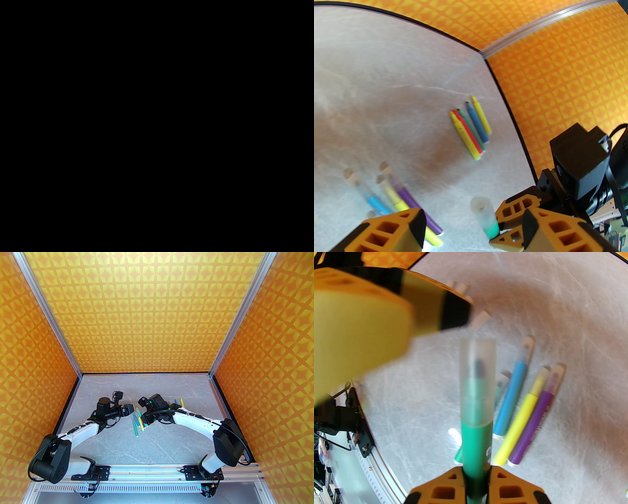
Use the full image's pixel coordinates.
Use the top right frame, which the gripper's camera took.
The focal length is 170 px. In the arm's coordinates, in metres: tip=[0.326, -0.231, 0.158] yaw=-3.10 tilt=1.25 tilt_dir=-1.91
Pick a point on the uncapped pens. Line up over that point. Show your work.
Uncapped pens: pixel (469, 131)
Going straight down, the gripper lands at: (380, 211)
Offset right in the image ≈ 0.164 m
Offset up in the image ≈ 0.200 m
Image right, in the arm's axes = (cos(yaw), sin(yaw)) = (cos(-3.10), sin(-3.10)) = (-0.999, -0.042)
Image up, in the arm's axes = (-sin(yaw), cos(yaw)) = (0.042, -0.999)
Move = offset right × image right + offset up × image up = 0.164 × (-0.999, -0.042) + 0.200 × (0.042, -0.999) = (-0.155, -0.207) m
Target = tip + move = (0.326, -0.231) + (-0.155, -0.207) = (0.171, -0.438) m
Length of the move = √((-0.155)² + (-0.207)²) = 0.259 m
Lined up before the move (within 0.02 m)? 0.259 ≥ 0.02, so no
